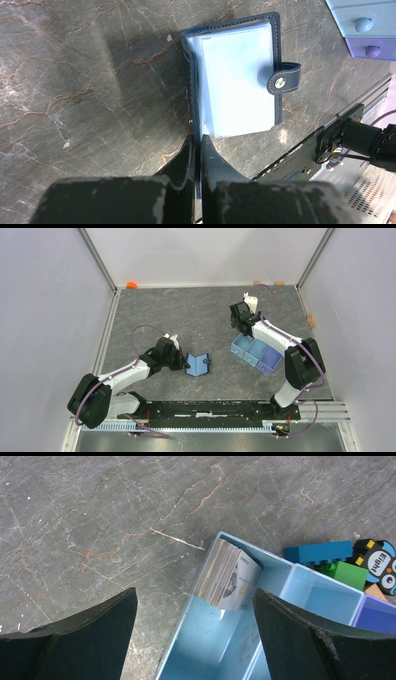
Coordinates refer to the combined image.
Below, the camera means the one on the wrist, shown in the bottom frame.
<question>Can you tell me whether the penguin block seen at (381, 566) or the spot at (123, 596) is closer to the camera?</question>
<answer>spot at (123, 596)</answer>
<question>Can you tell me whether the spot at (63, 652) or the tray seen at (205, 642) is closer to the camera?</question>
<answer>spot at (63, 652)</answer>
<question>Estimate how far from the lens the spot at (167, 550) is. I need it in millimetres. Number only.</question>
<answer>241</answer>
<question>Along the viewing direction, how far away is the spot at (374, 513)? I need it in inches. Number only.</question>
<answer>10.3</answer>
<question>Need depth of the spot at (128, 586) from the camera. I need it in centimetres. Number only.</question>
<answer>24.0</answer>
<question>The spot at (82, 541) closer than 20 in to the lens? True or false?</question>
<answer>true</answer>
